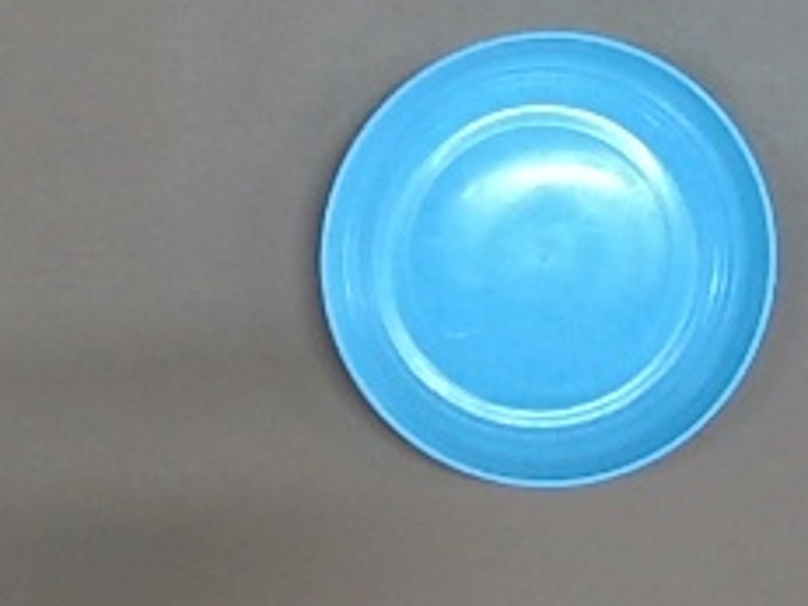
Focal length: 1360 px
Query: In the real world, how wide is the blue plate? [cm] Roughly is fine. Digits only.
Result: 20
